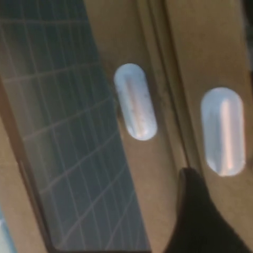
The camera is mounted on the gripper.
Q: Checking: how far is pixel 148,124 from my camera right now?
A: 15.1 centimetres.
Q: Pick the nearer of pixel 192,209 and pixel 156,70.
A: Pixel 192,209.
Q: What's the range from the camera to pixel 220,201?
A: 15.2 centimetres.
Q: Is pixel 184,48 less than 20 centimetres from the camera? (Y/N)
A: Y.
